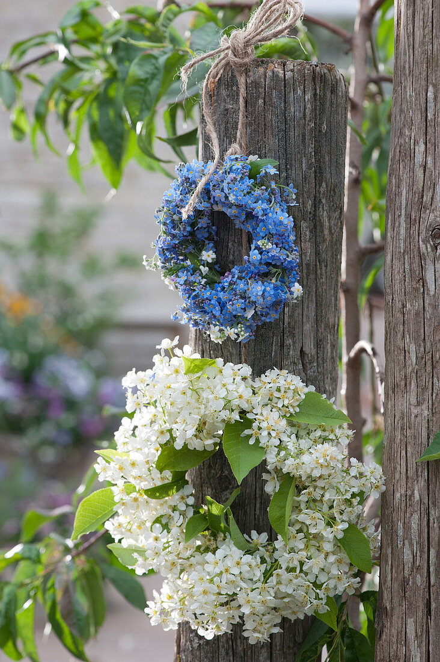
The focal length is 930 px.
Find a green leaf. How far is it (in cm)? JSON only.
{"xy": [109, 130], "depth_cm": 83.6}
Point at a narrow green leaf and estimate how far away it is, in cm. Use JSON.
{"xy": [144, 84], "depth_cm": 72.5}
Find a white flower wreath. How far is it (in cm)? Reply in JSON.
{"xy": [210, 529], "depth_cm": 62.6}
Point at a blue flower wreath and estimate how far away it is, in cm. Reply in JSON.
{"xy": [198, 253], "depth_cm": 63.2}
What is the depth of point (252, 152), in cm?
63.3
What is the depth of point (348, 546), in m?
0.600
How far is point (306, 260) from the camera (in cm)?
64.2
